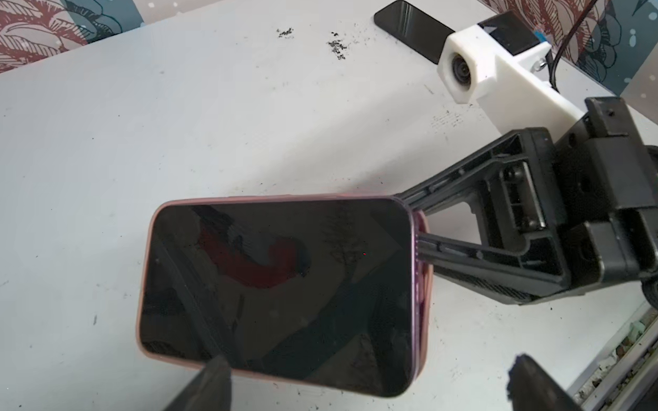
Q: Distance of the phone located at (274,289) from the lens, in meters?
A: 0.160 meters
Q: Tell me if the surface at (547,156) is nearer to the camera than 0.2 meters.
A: yes
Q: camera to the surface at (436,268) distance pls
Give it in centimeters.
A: 16.1 centimeters
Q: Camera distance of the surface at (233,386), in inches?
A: 12.9 inches
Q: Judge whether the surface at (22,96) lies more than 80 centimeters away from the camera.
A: no
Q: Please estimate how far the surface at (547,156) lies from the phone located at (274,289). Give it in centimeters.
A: 13.0 centimeters
